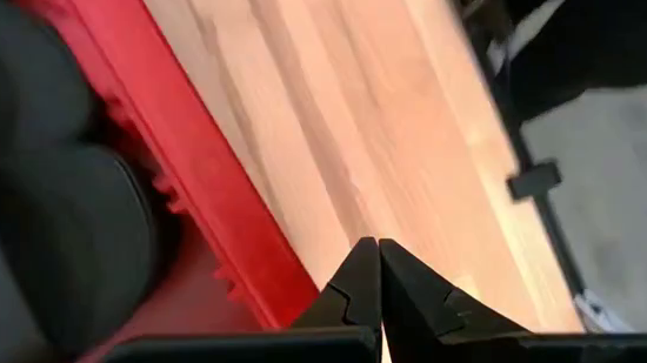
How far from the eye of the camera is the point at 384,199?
333mm

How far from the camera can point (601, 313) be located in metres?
0.346

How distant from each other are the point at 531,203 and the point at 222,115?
295mm

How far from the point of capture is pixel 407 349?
7.6 centimetres

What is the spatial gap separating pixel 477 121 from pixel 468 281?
0.491 feet

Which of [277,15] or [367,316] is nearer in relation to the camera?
[367,316]

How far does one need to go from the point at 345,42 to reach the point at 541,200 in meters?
0.238

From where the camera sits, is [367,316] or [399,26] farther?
[399,26]

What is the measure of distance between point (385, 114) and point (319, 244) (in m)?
0.130

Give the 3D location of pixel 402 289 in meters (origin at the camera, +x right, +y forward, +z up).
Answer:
(0.016, 0.077, -0.022)

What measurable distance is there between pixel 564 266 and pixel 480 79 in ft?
0.647

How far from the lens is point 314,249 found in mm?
318

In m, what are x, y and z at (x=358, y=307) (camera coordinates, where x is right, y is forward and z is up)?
(0.006, 0.066, -0.022)

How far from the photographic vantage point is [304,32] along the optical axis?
0.339m

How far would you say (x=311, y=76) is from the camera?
33.5 cm

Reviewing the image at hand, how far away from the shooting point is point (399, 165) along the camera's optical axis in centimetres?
33.9

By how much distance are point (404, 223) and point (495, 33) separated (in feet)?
0.659

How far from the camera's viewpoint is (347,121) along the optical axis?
1.102 ft

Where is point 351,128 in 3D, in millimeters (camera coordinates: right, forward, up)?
(25, 335, 46)

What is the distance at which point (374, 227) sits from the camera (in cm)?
32.9

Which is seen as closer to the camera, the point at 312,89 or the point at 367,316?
the point at 367,316
